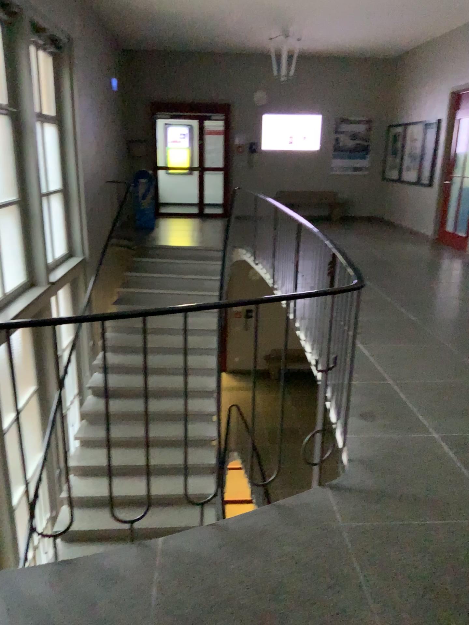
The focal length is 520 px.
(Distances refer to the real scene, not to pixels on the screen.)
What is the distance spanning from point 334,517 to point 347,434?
681 mm

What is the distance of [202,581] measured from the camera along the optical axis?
179cm

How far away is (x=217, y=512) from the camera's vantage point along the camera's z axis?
6.98 ft

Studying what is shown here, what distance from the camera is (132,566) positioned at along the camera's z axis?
1841mm

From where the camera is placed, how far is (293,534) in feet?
6.63

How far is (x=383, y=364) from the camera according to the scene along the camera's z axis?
371cm

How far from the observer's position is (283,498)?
2.25m

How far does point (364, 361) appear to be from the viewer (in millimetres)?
3742

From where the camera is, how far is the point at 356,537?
6.61ft

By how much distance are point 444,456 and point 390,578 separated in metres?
0.92

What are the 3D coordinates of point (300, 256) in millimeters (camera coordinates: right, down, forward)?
(547, -403, 4254)

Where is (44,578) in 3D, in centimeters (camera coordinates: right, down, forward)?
(-65, 93, 177)

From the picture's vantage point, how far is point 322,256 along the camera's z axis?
161 inches

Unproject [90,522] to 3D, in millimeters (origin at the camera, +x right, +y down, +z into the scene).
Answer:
(-533, 808, 1936)

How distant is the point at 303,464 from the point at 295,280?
84.1 inches

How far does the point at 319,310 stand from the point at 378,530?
230 centimetres
